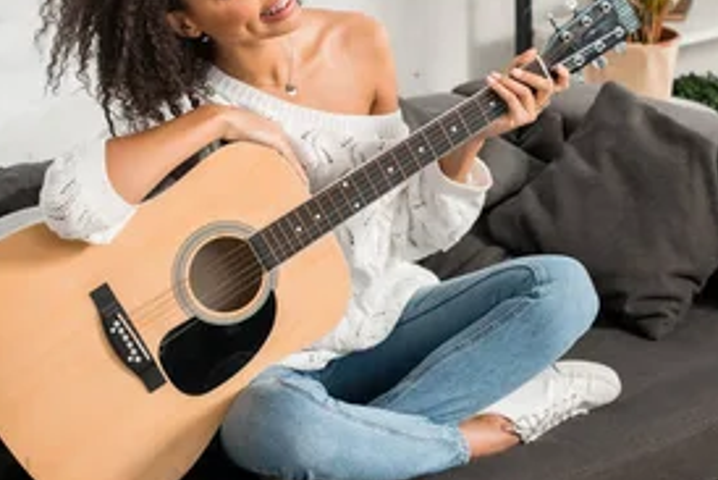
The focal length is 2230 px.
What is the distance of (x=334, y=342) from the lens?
289 centimetres

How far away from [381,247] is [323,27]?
312 mm

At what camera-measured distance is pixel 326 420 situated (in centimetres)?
267

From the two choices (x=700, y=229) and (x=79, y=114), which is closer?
(x=700, y=229)

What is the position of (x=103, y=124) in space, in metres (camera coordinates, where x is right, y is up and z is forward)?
(-0.45, 0.20, 3.97)

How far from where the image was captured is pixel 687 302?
3.19 m

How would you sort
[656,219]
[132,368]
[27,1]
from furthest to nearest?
[27,1] → [656,219] → [132,368]

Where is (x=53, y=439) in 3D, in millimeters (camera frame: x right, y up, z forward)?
(-363, -237, 2685)

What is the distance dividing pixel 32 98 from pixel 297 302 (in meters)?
1.20

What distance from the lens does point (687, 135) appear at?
10.7ft

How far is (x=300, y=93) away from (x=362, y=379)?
0.39 meters

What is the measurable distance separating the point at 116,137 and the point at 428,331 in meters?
0.49

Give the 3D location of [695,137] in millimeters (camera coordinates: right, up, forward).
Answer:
(495, 150, 3262)

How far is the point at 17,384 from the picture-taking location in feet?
8.79

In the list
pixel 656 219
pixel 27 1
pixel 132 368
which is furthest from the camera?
pixel 27 1

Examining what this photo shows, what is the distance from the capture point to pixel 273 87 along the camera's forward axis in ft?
9.59

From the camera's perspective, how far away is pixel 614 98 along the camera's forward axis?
337cm

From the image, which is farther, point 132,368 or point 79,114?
point 79,114

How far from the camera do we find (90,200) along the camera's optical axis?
8.84 ft

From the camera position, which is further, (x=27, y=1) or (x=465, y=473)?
(x=27, y=1)

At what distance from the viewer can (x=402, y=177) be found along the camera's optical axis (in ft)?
9.22

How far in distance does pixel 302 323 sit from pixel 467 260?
0.50 meters

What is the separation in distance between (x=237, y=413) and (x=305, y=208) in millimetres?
270
